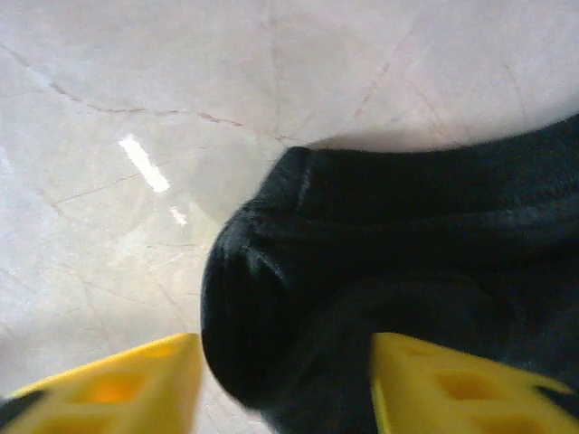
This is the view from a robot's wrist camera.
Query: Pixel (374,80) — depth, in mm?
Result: 96
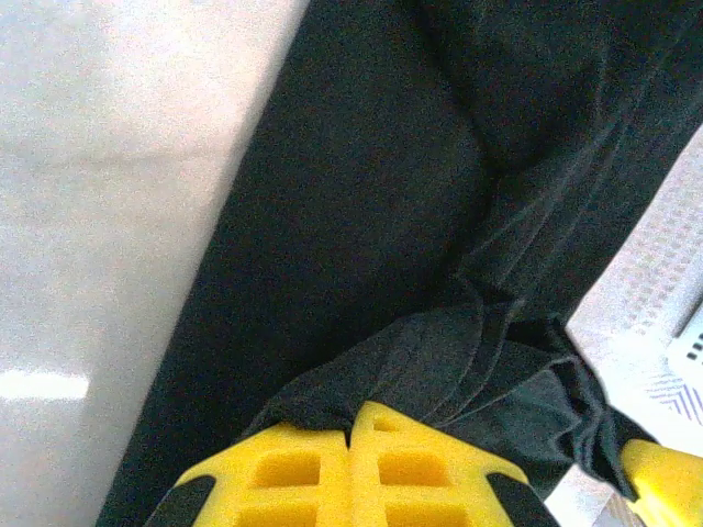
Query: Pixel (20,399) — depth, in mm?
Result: 115
